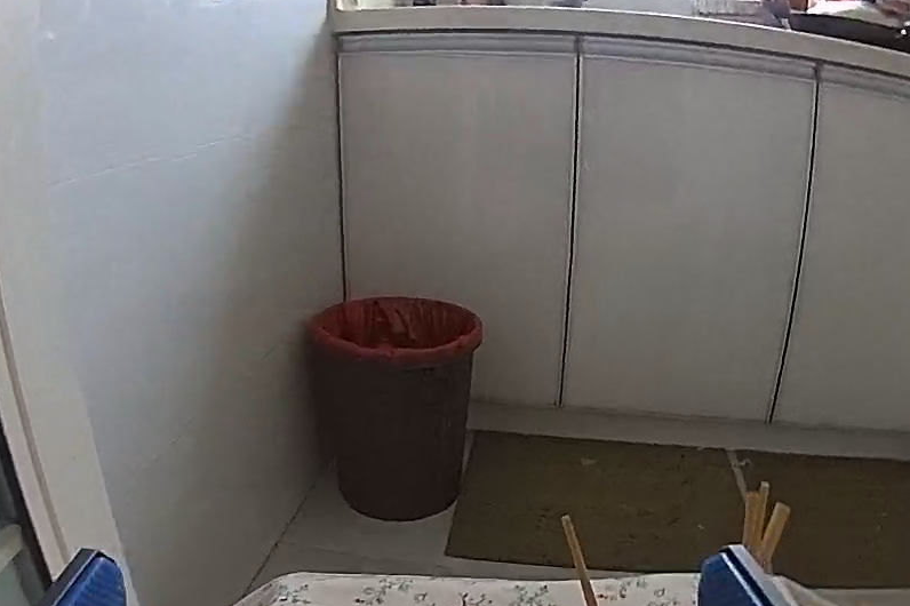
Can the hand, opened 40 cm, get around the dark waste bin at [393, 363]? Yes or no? yes
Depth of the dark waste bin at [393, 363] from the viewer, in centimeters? Around 98.8 cm.
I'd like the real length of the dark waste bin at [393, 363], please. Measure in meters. About 0.372 m, I think.
